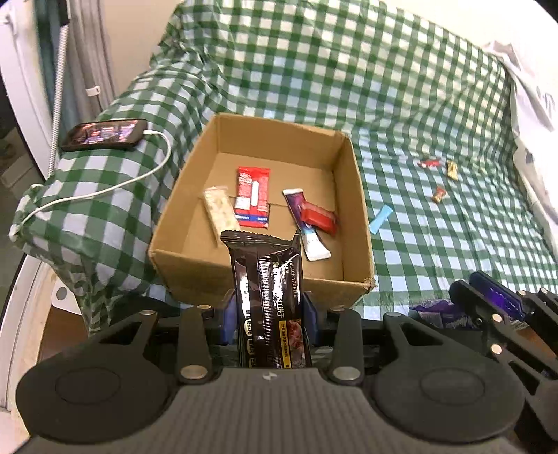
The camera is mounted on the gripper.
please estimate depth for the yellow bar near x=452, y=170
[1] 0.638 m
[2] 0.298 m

1

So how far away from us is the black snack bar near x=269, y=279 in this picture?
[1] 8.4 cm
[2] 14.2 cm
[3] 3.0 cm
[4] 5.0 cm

2

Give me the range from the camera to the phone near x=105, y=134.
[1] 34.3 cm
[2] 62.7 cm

1

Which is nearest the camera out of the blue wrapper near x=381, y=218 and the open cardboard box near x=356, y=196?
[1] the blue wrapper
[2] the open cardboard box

2

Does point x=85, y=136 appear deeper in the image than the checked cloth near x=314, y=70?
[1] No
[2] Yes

1

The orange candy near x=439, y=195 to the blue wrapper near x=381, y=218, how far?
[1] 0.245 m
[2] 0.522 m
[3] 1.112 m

1

